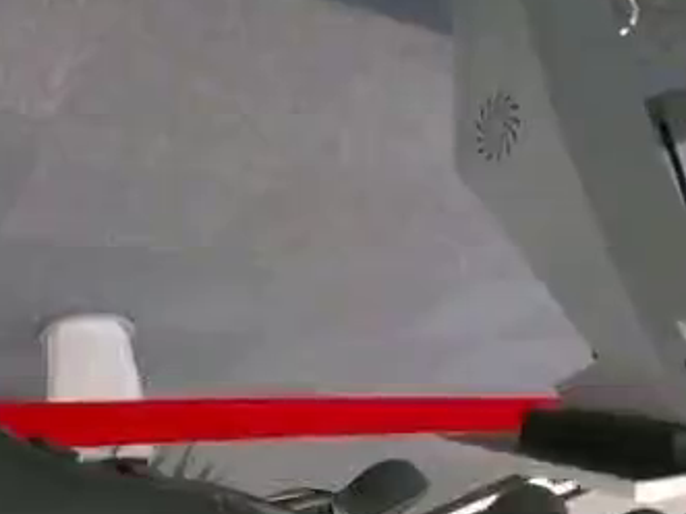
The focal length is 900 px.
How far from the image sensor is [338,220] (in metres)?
2.44

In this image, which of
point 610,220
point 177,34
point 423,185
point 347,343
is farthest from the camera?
point 347,343

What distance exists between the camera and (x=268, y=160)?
2120mm

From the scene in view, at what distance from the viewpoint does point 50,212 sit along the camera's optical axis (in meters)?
2.17

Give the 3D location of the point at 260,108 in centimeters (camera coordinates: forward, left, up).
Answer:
(192.8, 16.0, 30.2)

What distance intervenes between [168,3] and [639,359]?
1.05 meters

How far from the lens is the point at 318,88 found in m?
1.90

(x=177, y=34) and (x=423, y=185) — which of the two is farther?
(x=423, y=185)

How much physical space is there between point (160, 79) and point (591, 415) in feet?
3.74

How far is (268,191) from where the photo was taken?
7.333 ft

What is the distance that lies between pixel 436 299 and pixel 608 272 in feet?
6.89

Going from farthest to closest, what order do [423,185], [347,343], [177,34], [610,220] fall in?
[347,343] > [423,185] > [177,34] > [610,220]

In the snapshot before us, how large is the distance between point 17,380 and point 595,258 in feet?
8.08

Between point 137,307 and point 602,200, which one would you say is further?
point 137,307

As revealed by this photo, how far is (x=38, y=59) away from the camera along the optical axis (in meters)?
1.70

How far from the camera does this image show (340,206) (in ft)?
7.76

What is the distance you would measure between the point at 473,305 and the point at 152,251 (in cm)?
124.6

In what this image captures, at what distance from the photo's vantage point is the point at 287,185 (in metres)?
2.24

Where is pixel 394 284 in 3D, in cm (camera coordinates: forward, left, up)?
(290.0, -17.5, -9.2)

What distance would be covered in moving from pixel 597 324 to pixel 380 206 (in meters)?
1.43

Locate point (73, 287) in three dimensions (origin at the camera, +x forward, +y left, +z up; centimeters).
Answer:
(254.0, 69.9, -8.6)

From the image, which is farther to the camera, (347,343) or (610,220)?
(347,343)

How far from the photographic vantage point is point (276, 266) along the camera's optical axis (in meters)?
2.62
